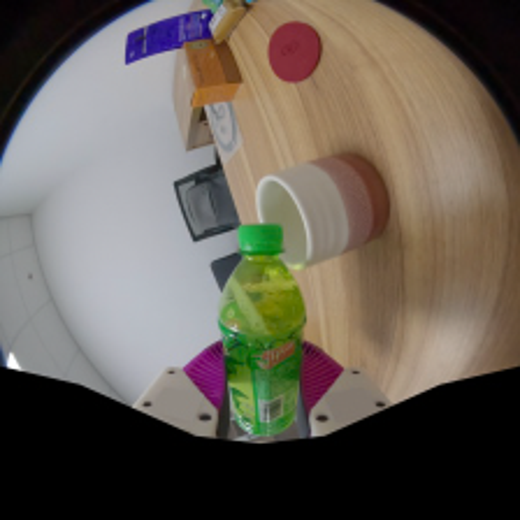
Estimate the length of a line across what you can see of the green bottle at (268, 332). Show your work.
True size ≈ 4.4 cm
Edges: (221, 333), (303, 332)
Size in the image = √((303 - 221)² + (333 - 332)²) = 82 px
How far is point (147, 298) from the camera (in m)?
1.441
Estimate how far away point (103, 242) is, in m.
1.225
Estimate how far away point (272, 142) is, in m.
0.248
